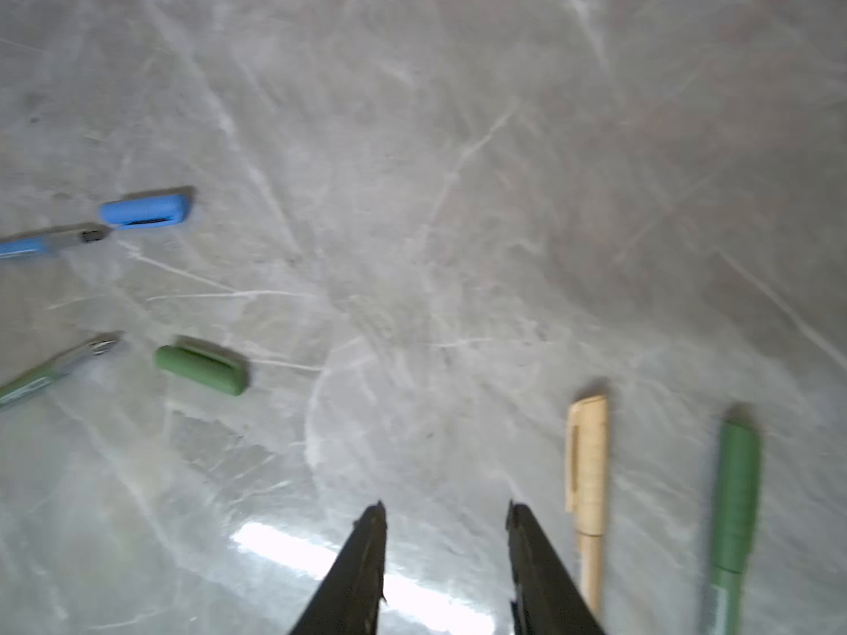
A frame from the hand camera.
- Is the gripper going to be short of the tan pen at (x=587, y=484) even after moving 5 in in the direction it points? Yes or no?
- No
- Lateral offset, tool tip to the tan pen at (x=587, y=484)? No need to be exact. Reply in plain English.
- Around 3 in to the right.
